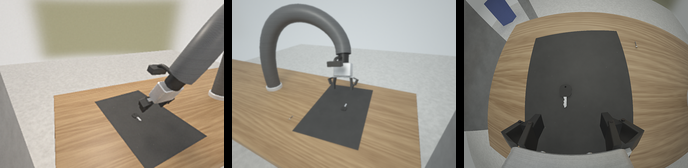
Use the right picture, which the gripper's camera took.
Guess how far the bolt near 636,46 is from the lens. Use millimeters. 202 mm
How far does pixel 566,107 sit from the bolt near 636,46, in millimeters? 253 mm
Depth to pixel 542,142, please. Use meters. 0.175 m
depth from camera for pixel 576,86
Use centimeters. 19.9 cm
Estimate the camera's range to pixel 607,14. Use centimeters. 25.3 cm
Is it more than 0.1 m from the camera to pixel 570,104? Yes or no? yes
